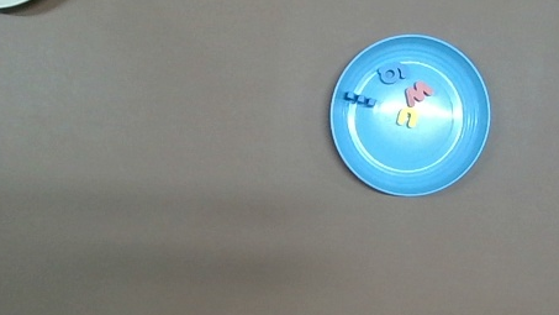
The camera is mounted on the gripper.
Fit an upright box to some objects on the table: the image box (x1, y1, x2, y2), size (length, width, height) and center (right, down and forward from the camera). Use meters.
- blue plate: [331, 35, 490, 196], [0.194, 0.191, 0.018], [0.162, -0.051, 0.587] m

